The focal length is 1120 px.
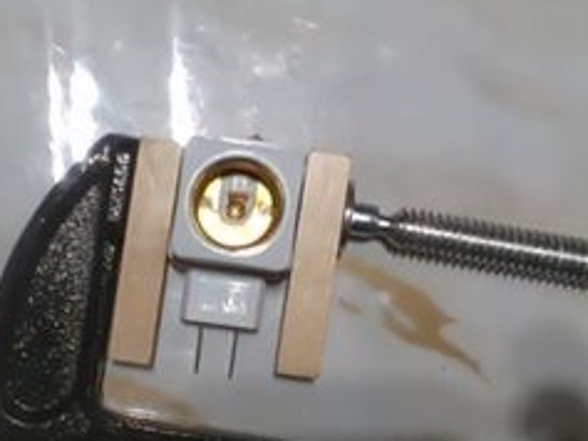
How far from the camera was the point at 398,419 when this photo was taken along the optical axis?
39.7 centimetres

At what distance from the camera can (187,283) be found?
14.85 inches

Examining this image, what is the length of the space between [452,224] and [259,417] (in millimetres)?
94

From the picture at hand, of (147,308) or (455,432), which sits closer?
(147,308)

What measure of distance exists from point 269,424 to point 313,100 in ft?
0.38

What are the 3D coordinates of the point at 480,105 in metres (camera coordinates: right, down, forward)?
(0.064, -0.040, 0.404)

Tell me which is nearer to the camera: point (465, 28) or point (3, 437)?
point (3, 437)

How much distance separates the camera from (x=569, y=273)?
0.39m

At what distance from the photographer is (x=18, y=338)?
0.37 metres

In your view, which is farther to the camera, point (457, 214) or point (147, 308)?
point (457, 214)

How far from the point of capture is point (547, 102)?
0.41 m

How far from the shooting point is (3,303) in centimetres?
36.9

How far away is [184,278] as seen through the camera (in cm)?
38.6

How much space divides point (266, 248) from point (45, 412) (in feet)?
0.31

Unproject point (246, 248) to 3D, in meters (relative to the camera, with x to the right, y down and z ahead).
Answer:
(-0.015, 0.009, 0.365)

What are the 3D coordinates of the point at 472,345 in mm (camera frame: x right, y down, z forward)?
(62, 44, 401)

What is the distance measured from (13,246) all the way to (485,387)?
0.567 feet

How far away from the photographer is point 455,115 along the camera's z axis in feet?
1.32

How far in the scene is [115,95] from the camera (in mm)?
392

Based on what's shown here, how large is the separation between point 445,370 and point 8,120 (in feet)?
0.58

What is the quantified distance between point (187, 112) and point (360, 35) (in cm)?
6.6
